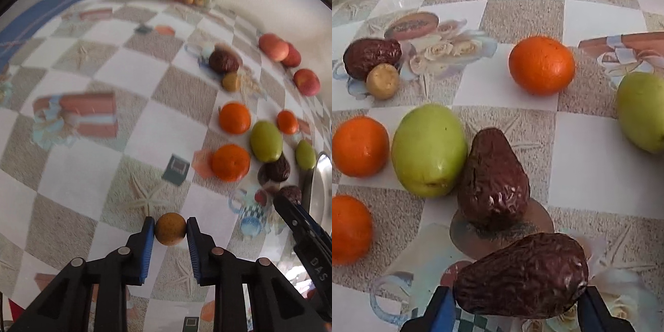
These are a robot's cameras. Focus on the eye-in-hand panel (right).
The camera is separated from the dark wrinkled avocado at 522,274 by 9.9 cm.
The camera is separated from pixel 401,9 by 25.4 cm.
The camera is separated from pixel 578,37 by 19.9 cm.
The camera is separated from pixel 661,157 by 15.0 cm.
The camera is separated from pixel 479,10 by 23.0 cm.
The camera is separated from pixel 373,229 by 14.1 cm.
